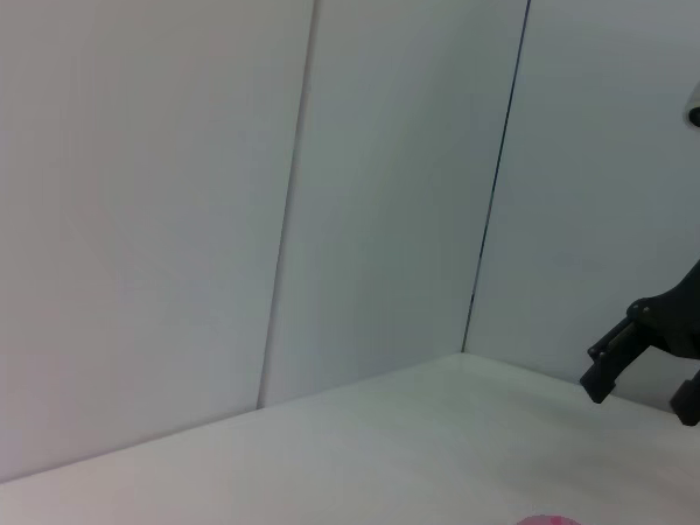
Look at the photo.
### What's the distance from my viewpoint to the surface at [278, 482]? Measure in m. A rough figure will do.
about 0.50 metres

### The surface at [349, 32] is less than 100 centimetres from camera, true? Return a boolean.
true

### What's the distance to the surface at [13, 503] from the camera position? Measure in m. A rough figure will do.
about 0.42 metres

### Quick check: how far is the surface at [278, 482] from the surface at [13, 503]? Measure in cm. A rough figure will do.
about 17 centimetres

